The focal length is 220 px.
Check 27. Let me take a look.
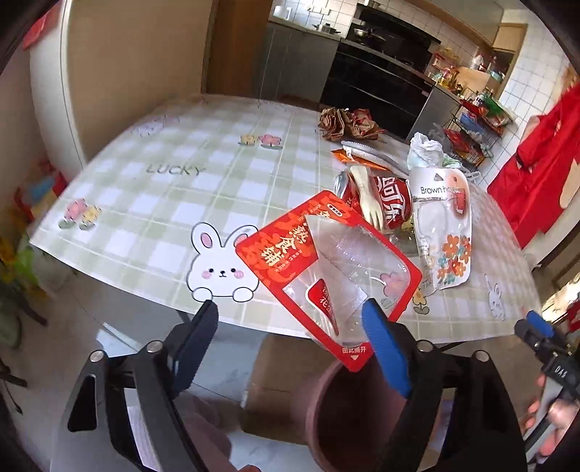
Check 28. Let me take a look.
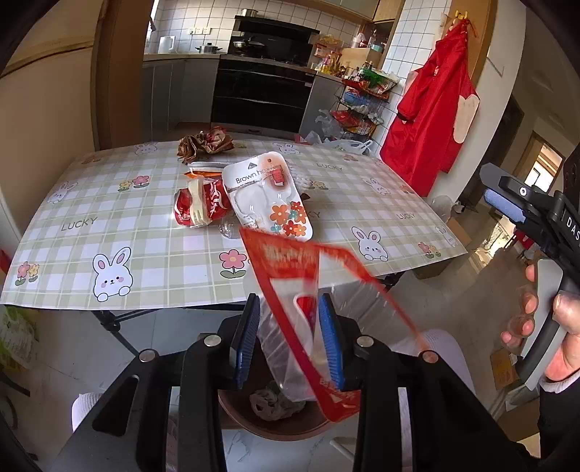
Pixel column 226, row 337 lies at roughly 3.1 inches from the camera.
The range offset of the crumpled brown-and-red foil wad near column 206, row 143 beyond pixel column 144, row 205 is 5.7 inches.
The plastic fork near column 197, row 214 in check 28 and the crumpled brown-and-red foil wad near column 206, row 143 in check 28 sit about 11.9 inches from each other.
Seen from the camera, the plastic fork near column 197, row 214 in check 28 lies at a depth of 12.3 inches.
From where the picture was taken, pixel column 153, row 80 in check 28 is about 37.0 inches away.
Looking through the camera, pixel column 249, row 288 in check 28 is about 12.0 inches away.
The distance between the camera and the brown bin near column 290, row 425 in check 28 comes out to 11.8 inches.
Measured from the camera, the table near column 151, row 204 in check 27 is 9.4 inches away.
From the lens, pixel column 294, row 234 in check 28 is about 14.7 inches away.
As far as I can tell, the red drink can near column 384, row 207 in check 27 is 9.7 inches from the camera.
